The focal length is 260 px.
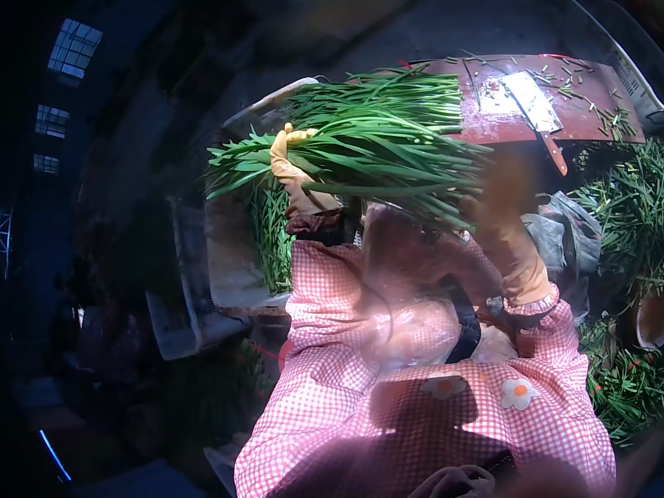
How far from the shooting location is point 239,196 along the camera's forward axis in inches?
33.38

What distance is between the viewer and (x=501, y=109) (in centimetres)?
42.2

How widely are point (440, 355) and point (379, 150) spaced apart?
279 mm

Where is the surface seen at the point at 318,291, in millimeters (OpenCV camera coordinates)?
(-19, 57, 341)

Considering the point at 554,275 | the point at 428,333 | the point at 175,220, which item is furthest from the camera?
the point at 175,220

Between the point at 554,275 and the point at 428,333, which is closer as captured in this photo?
the point at 428,333

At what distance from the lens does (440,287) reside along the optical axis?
418 millimetres

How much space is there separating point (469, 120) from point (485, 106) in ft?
0.19

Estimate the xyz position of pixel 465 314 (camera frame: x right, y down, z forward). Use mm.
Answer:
(222, 113, 380)

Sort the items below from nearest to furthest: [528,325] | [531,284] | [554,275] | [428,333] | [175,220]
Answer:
[531,284] < [528,325] < [428,333] < [554,275] < [175,220]

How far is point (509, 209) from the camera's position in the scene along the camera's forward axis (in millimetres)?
223

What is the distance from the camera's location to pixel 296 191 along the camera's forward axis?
34.2cm

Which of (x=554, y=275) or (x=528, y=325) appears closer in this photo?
(x=528, y=325)

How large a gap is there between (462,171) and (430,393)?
24.8 centimetres

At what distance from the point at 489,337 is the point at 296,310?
0.28 metres

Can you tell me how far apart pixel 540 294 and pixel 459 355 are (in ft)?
0.47

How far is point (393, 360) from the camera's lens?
349 mm

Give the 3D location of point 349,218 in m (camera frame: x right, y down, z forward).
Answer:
(0.026, -0.046, 0.384)

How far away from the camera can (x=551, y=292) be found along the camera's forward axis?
0.23 m

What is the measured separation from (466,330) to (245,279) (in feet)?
2.37

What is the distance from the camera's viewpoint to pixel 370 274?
18.75 inches

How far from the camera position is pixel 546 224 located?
1.403ft
